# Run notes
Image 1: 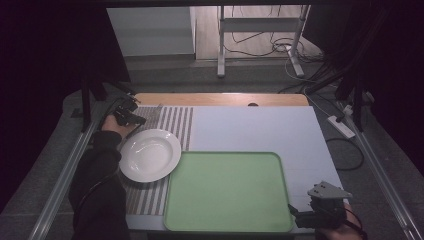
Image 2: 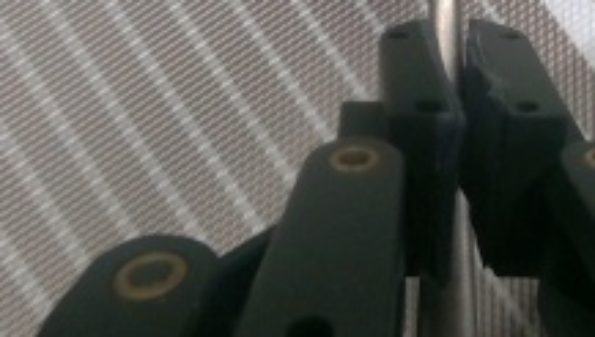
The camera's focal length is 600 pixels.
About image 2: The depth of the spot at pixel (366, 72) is 13.8 cm.
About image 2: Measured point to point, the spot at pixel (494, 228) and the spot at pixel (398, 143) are 1.8 cm apart.
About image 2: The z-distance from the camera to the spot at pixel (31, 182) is 14.6 cm.
